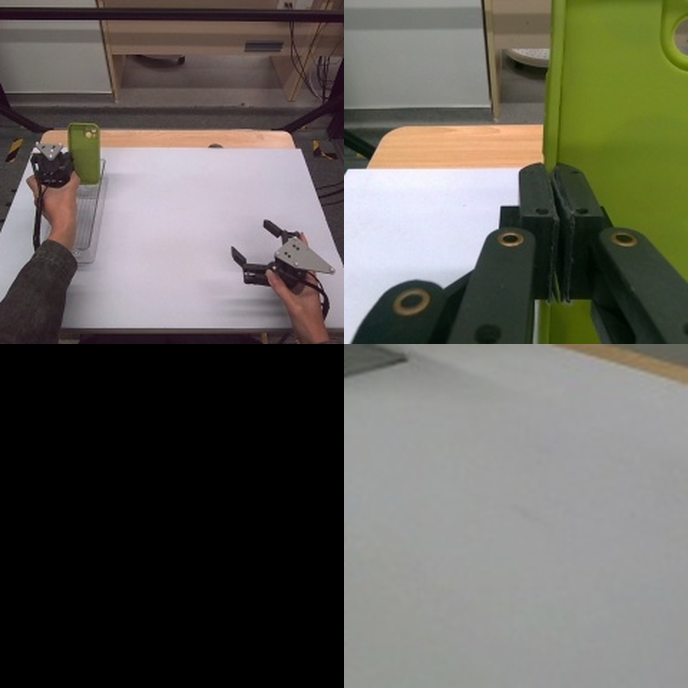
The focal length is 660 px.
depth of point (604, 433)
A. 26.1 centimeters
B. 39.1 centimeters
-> B
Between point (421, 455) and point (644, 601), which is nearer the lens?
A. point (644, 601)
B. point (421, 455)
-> A
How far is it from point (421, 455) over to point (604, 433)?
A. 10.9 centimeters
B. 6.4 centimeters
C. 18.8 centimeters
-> A
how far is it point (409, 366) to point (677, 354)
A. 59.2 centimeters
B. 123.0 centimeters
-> B
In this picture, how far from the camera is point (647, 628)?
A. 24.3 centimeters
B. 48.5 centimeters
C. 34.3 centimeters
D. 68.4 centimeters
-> A
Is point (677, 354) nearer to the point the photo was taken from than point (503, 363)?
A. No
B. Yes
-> A
